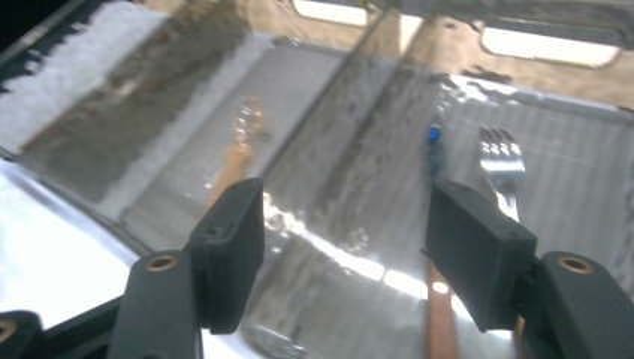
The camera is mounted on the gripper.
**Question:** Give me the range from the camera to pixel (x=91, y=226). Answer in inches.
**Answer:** 11.3 in

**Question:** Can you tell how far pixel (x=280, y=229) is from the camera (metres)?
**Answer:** 0.221 m

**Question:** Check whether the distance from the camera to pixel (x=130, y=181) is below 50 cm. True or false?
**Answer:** true

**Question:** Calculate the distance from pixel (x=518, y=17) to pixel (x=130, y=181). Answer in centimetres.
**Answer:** 33.6 cm

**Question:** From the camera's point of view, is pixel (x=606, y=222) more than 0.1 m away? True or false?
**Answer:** true

